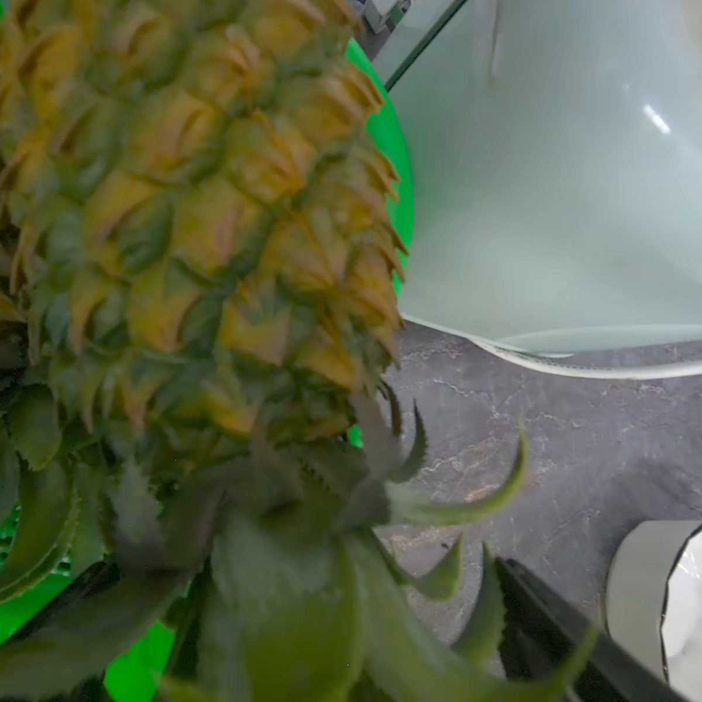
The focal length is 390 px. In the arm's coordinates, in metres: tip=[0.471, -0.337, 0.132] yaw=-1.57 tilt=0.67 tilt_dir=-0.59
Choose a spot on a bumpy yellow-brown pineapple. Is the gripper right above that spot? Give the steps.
Bumpy yellow-brown pineapple: at (196, 181)
Where the gripper would land: (208, 474)
Offset right in the image ≈ -0.030 m
Offset up in the image ≈ 0.074 m
Image right, in the arm's axes = (cos(yaw), sin(yaw)) = (cos(-1.57), sin(-1.57)) = (0.001, -1.000)
Image up, in the arm's axes = (-sin(yaw), cos(yaw)) = (1.000, 0.001)
Move = offset right · image right + offset up · image up = -0.030 · (0.001, -1.000) + 0.074 · (1.000, 0.001) = (0.074, 0.030) m
Goal = tip + move = (0.471, -0.337) + (0.074, 0.030) = (0.545, -0.307) m
Distance to move = √(0.074² + 0.030²) = 0.080 m
Lined up (within 0.02 m)? 0.080 ≥ 0.02, so no
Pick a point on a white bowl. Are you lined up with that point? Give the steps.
White bowl: at (684, 598)
Where the gripper would land: (208, 474)
Offset right in the image ≈ 0.400 m
Offset up in the image ≈ -0.127 m
Image right, in the arm's axes = (cos(yaw), sin(yaw)) = (cos(-1.57), sin(-1.57)) = (0.001, -1.000)
Image up, in the arm's axes = (-sin(yaw), cos(yaw)) = (1.000, 0.001)
Move = offset right · image right + offset up · image up = 0.400 · (0.001, -1.000) + (-0.127) · (1.000, 0.001) = (-0.127, -0.400) m
Goal = tip + move = (0.471, -0.337) + (-0.127, -0.400) = (0.344, -0.737) m
Distance to move = √((-0.127)² + (-0.400)²) = 0.420 m
Lined up (within 0.02 m)? 0.420 ≥ 0.02, so no
